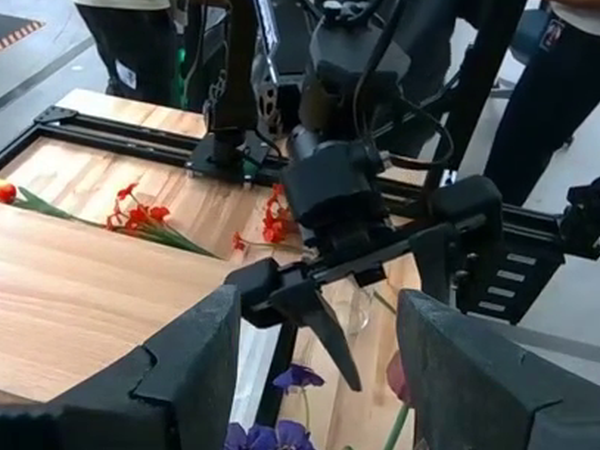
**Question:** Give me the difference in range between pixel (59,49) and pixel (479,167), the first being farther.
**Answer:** 48 centimeters

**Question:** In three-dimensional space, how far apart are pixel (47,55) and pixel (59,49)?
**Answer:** 10 centimeters

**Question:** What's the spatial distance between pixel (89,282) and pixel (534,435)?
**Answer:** 47 centimeters

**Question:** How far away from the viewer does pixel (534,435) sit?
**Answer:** 6 centimeters

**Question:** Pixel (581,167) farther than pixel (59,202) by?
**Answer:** 180 centimeters

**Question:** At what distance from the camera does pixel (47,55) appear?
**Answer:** 287 centimeters

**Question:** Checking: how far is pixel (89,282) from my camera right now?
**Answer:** 46 centimeters

